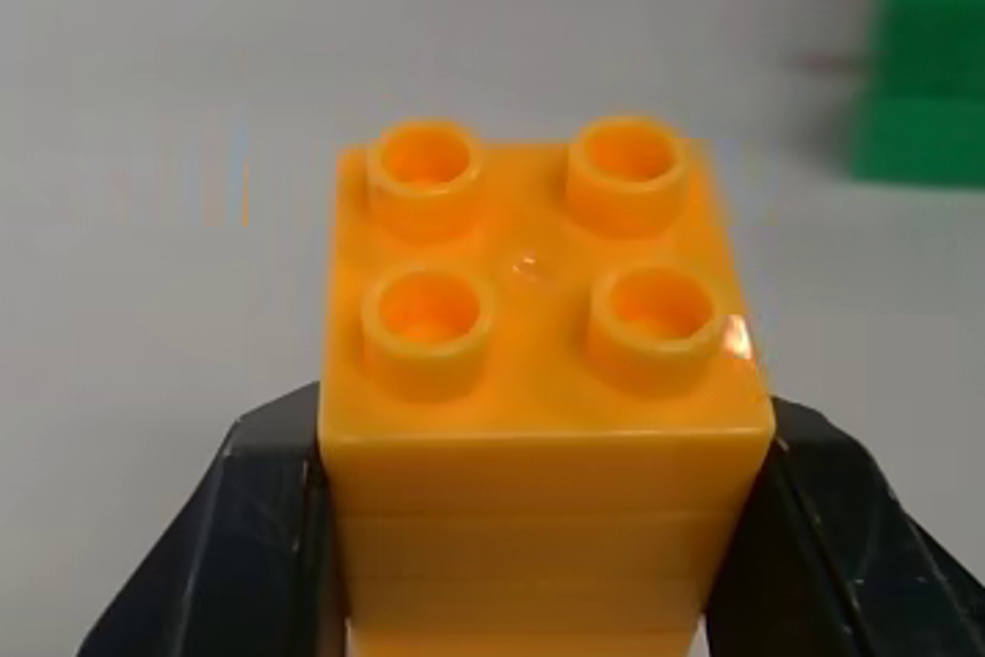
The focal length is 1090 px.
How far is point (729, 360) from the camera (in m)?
0.079
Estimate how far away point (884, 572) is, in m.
0.067
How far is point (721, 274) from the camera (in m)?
0.084
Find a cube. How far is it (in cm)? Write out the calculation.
Location: (536, 390)
Edge pixels: (323, 399), (767, 392)
Apparent span = sqrt((767 - 323)^2 + (399 - 392)^2) = 444 px
Real span ≈ 3.2 cm
Distance from the camera = focal length * real span / apparent span = 1090 * 3.2 / 444 = 7.9 cm
